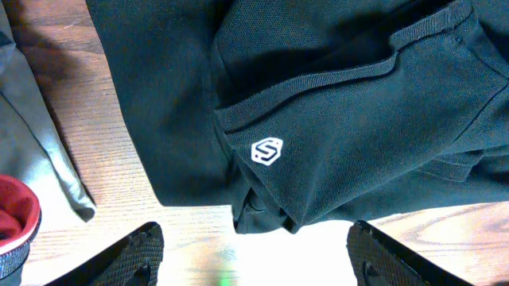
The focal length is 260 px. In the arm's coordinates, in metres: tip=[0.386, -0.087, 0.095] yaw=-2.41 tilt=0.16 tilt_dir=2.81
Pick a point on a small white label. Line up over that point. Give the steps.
Small white label: pixel (266, 149)
Going straight down, the gripper lands at: (246, 141)
Gap right in the image ≈ 0.011 m
Gap up in the image ≈ -0.006 m
Image right, in the arm's axes = (cos(yaw), sin(yaw)) = (cos(-2.41), sin(-2.41)) = (-0.744, -0.668)
Image up, in the arm's axes = (-sin(yaw), cos(yaw)) = (0.668, -0.744)
Move = gap right · image right + gap up · image up = 0.011 · (-0.744, -0.668) + (-0.006) · (0.668, -0.744) = (-0.012, -0.003) m
New position = tip + move = (0.386, -0.087) + (-0.012, -0.003) = (0.374, -0.090) m
Length of the move = √((-0.012)² + (-0.003)²) = 0.012 m
Lined up to begin with (within 0.02 m)? 0.012 < 0.02, so yes
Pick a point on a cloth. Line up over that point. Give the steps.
Cloth: pixel (315, 111)
Going straight down, the gripper lands at: (246, 141)
Gap right in the image ≈ 0.039 m
Gap up in the image ≈ 0.015 m
Image right, in the arm's axes = (cos(yaw), sin(yaw)) = (cos(-2.41), sin(-2.41)) = (-0.744, -0.668)
Image up, in the arm's axes = (-sin(yaw), cos(yaw)) = (0.668, -0.744)
Move = gap right · image right + gap up · image up = 0.039 · (-0.744, -0.668) + 0.015 · (0.668, -0.744) = (-0.019, -0.037) m
New position = tip + move = (0.386, -0.087) + (-0.019, -0.037) = (0.367, -0.124) m
Length of the move = √((-0.019)² + (-0.037)²) = 0.042 m
Lined up to begin with (within 0.02 m)? 0.042 ≥ 0.02, so no
